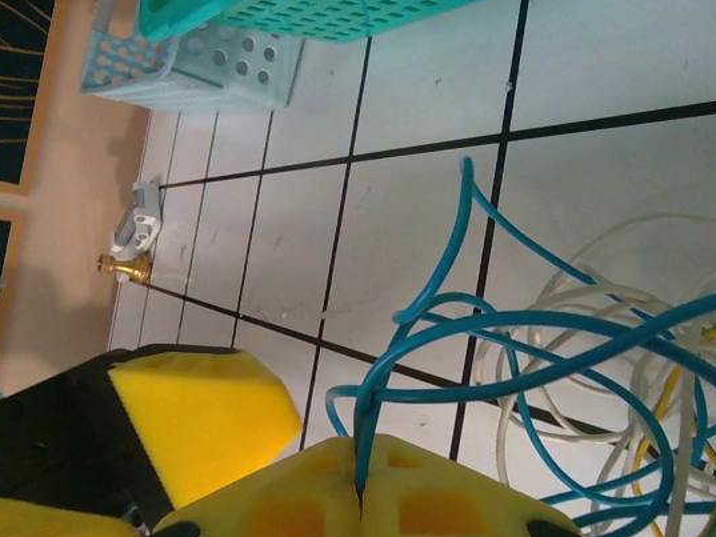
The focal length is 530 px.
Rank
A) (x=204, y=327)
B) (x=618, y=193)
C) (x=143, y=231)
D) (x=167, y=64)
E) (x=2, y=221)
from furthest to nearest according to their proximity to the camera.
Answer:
(x=2, y=221) → (x=143, y=231) → (x=204, y=327) → (x=167, y=64) → (x=618, y=193)

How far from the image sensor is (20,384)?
0.610m

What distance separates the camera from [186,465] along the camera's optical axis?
0.151 m

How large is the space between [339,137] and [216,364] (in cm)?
17.8

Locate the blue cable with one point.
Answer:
(562,333)

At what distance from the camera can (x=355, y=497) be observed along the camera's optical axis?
0.069 m

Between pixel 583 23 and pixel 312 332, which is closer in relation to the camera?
pixel 583 23

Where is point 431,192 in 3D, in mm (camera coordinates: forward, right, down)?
(234, 32, -34)

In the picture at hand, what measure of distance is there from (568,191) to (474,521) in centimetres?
14.1

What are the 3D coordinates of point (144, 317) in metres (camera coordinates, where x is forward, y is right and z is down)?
(0.513, -0.210, 0.049)

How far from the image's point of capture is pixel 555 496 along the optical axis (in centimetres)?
16.9

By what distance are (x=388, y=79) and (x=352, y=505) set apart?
24.0cm

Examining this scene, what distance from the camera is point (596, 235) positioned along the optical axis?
173 mm

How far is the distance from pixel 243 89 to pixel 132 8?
298 millimetres

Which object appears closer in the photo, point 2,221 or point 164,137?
point 164,137

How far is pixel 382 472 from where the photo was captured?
0.247ft

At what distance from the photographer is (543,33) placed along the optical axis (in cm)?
20.0

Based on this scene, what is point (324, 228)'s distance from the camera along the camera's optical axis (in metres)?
0.294
